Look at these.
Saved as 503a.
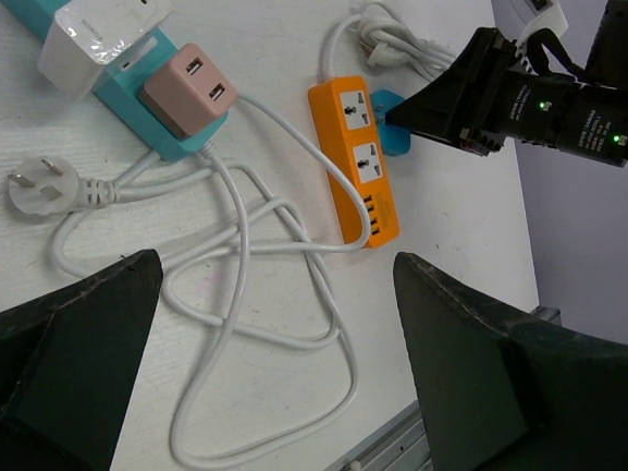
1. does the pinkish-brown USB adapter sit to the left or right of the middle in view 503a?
Left
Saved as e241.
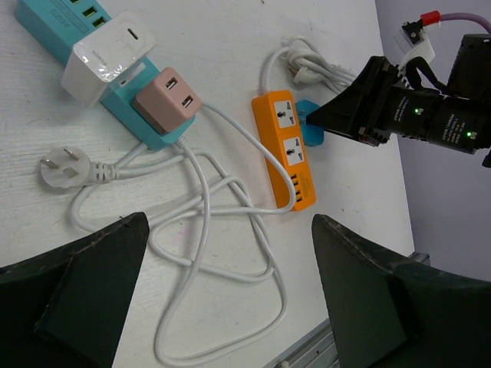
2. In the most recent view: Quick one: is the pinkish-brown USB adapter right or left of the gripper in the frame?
Left
